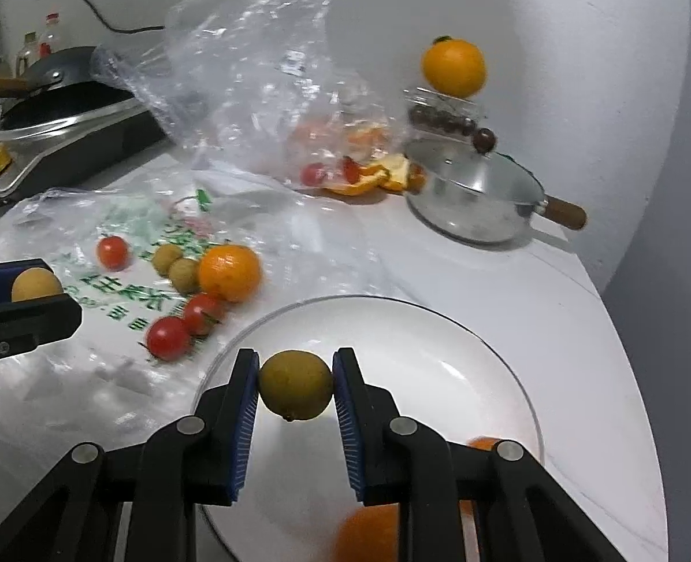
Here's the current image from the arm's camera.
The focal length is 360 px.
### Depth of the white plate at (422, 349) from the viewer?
21.5 cm

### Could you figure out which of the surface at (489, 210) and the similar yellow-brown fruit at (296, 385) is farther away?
the surface at (489, 210)

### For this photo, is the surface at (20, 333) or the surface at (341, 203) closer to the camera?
the surface at (20, 333)

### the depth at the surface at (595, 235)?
64.1 cm

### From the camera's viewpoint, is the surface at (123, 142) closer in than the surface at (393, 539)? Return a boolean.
false

